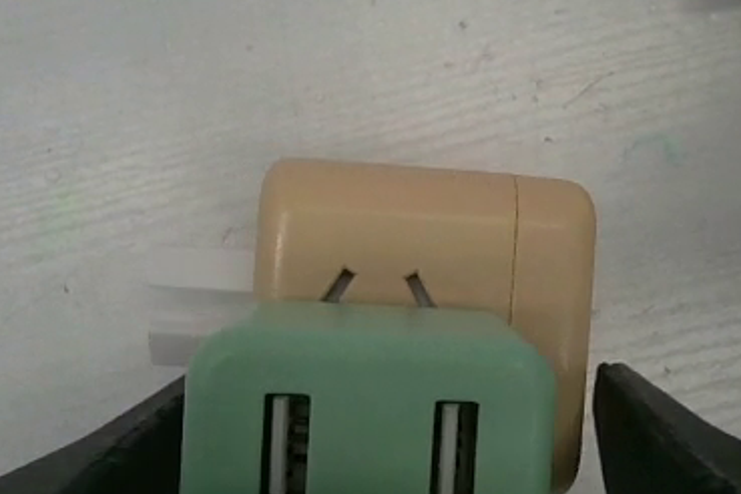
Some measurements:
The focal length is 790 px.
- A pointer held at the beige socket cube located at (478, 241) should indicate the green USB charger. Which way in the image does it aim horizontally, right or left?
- left
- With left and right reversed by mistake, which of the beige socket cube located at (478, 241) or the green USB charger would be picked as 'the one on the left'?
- the beige socket cube
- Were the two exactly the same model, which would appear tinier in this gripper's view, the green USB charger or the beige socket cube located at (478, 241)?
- the beige socket cube
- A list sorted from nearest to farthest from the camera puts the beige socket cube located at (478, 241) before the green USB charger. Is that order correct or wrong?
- wrong
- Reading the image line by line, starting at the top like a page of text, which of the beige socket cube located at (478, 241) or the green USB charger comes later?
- the green USB charger
